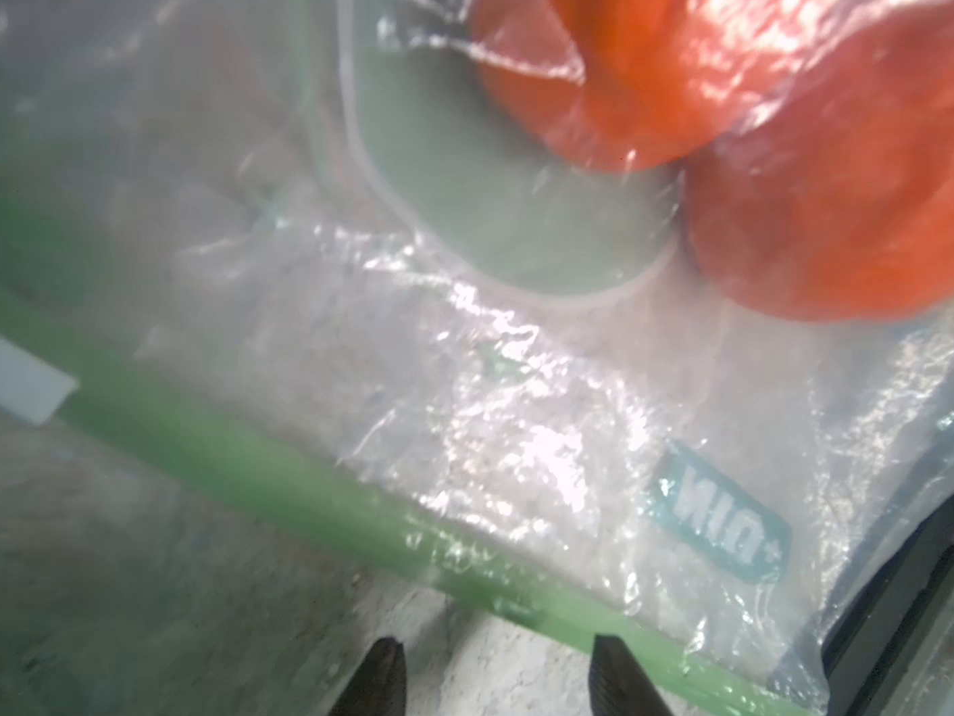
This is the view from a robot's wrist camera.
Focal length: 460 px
Q: in the gripper's frame, how should the end effector translate to align with the orange at column 853, row 208 (inches)? right by 2.8 inches, up by 3.1 inches
Suppose you drive the end effector forward by 0.6 inches. Would you still come up short of the orange at column 853, row 208? Answer yes or no. yes
